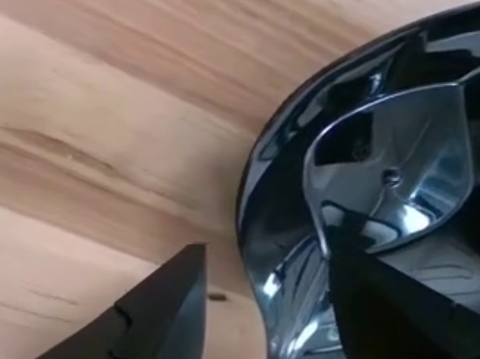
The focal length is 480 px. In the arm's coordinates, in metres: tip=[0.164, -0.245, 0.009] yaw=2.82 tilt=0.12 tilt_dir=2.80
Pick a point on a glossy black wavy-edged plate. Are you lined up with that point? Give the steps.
Glossy black wavy-edged plate: pixel (432, 150)
Where the gripper would land: (275, 256)
Error right in the image ~ 0.035 m
Error up in the image ~ 0.024 m
Image right, in the arm's axes = (cos(yaw), sin(yaw)) = (cos(2.82), sin(2.82)) = (-0.949, 0.316)
Image up, in the arm's axes = (-sin(yaw), cos(yaw)) = (-0.316, -0.949)
Move = error right * image right + error up * image up = 0.035 * (-0.949, 0.316) + 0.024 * (-0.316, -0.949) = (-0.041, -0.012) m
New position = tip + move = (0.164, -0.245) + (-0.041, -0.012) = (0.123, -0.257) m
Length of the move = sqrt((-0.041)**2 + (-0.012)**2) = 0.043 m
Lined up (within 0.02 m)? 0.043 >= 0.02, so no
